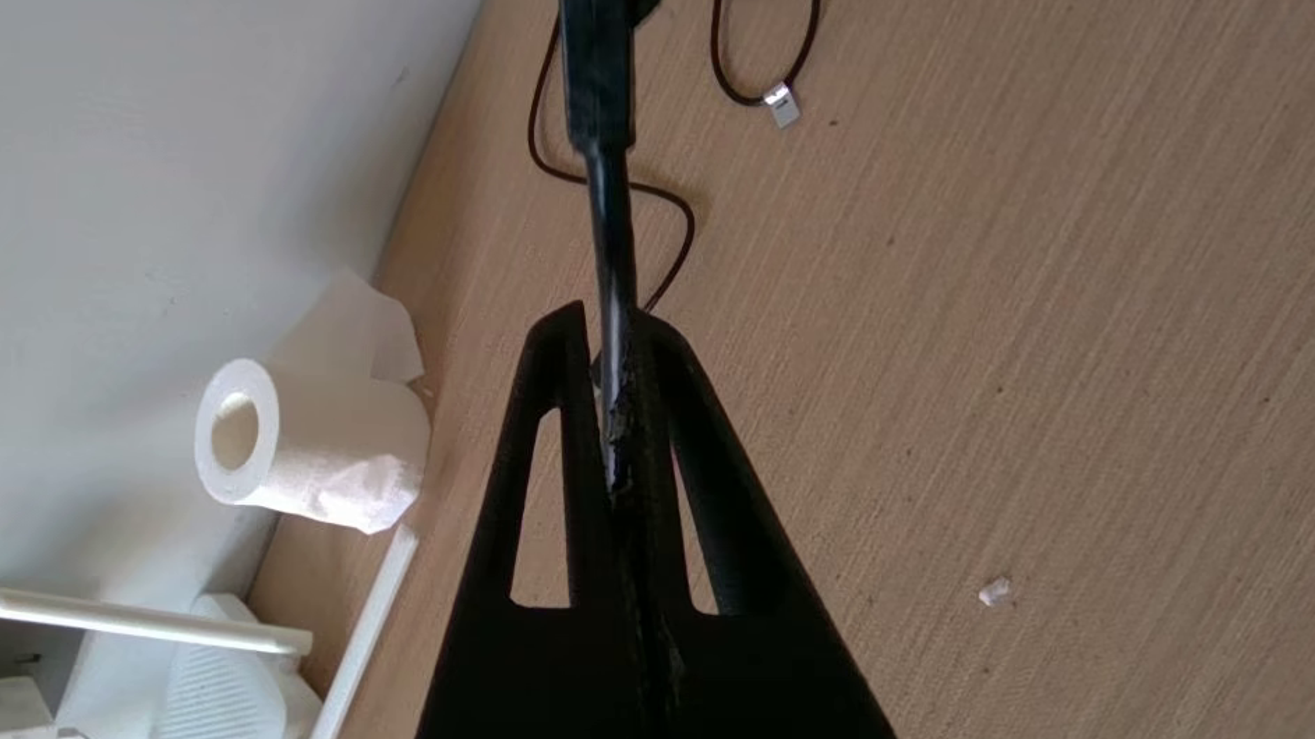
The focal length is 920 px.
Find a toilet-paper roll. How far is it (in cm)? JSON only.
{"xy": [310, 417], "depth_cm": 44.4}
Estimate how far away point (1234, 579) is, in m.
0.26
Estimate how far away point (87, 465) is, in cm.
48.9
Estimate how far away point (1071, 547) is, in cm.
29.2
